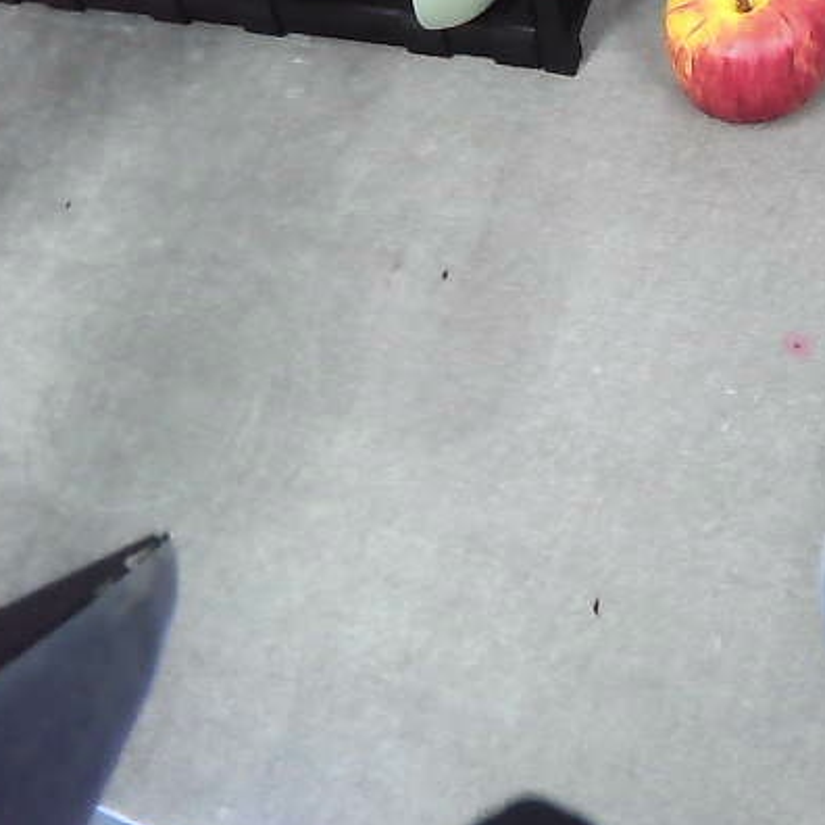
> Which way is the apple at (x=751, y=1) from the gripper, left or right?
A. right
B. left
A
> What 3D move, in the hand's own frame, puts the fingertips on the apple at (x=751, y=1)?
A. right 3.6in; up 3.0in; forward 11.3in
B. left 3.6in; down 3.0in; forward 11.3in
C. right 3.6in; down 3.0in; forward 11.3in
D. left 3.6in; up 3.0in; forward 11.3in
A
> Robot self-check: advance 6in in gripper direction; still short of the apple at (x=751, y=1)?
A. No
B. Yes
B
